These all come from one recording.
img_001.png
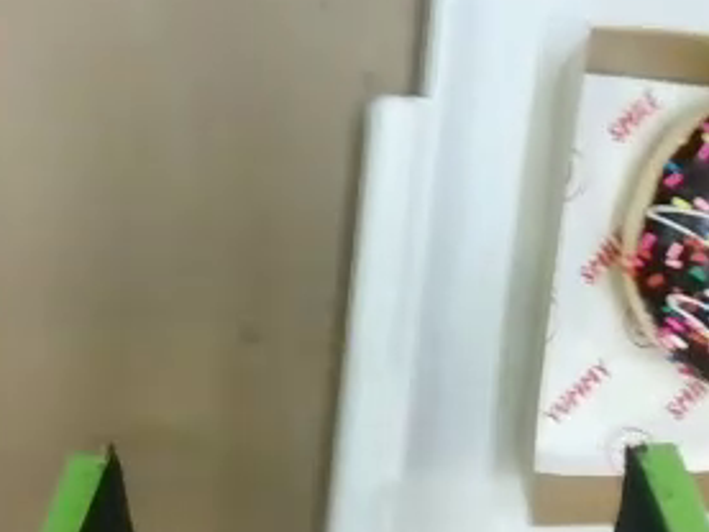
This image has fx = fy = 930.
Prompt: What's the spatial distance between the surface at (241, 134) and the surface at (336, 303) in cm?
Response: They're about 4.5 cm apart.

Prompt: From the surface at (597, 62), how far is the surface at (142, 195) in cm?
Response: Estimated: 11.0 cm.

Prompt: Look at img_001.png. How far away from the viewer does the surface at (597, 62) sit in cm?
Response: The camera is 21.0 cm from the surface at (597, 62).

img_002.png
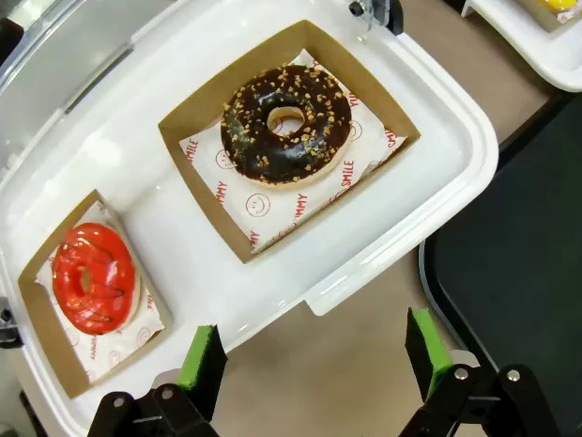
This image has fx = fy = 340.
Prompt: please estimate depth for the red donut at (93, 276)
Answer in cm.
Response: Around 22.2 cm.

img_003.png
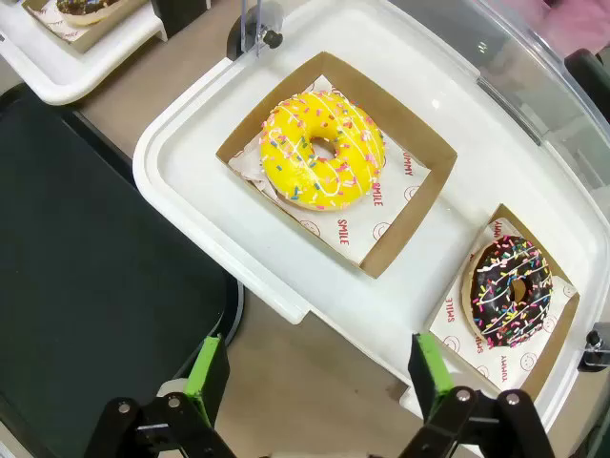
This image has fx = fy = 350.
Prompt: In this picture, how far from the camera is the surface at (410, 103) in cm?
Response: 25.6 cm, roughly.

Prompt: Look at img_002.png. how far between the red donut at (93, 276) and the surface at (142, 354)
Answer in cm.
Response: I get 7.7 cm.

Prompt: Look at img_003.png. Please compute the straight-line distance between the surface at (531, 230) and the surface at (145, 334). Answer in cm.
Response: Just about 31.5 cm.

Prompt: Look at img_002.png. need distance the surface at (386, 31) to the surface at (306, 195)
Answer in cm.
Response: The distance is about 14.1 cm.

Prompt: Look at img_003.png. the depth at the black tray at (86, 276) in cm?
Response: 24.1 cm, roughly.

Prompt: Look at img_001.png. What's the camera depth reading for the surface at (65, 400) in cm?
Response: Around 21.5 cm.

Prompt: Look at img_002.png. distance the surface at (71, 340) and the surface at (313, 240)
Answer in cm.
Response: Close to 24.8 cm.

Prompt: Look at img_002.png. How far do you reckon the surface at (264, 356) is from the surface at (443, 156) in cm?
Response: I get 19.6 cm.

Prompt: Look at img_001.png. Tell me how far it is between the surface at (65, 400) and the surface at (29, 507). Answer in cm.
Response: Looks like 3.2 cm.

